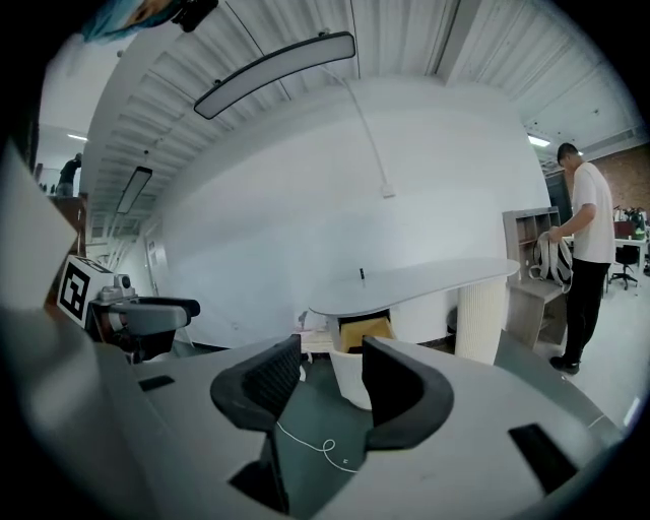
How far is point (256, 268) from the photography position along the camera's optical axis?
1292 millimetres

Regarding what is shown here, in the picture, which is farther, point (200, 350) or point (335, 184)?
point (200, 350)

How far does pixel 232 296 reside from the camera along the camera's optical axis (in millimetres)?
1386

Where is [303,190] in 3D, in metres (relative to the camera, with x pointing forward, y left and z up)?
(1.146, 0.185, 0.539)

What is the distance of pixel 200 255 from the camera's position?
1436 mm

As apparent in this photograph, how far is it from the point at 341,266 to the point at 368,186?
633 mm

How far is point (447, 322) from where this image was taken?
0.991 metres

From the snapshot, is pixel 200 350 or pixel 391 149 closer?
pixel 391 149

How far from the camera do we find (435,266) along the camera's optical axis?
872 millimetres

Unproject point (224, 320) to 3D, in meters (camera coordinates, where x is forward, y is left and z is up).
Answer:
(1.451, 1.127, -0.689)

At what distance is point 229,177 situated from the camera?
50.24 inches

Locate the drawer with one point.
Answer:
(365, 332)

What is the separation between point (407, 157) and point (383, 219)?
54.1cm

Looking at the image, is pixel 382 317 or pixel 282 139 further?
pixel 282 139

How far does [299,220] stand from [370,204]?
55.5cm

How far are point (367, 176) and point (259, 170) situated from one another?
939 mm

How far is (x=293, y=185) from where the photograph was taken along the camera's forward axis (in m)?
1.159

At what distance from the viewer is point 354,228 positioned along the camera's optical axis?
1.099m
